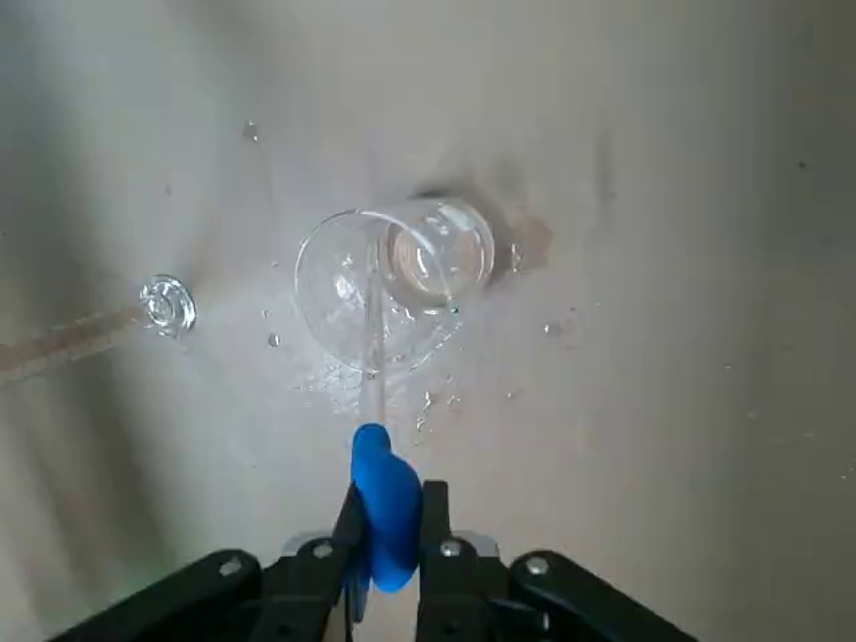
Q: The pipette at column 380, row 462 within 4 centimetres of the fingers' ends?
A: Yes
